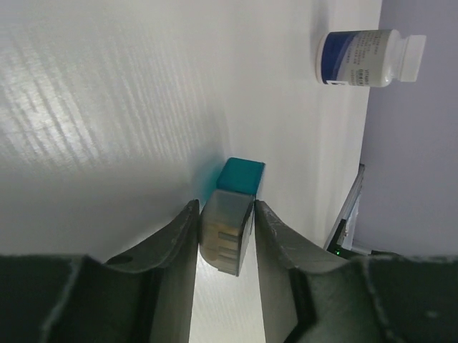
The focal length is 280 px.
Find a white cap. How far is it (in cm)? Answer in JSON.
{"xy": [413, 42], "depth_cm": 23.9}
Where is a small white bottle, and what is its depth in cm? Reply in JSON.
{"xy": [373, 57], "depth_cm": 24.8}
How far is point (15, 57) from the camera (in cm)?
7.6
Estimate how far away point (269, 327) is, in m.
0.092
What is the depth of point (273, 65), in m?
0.201
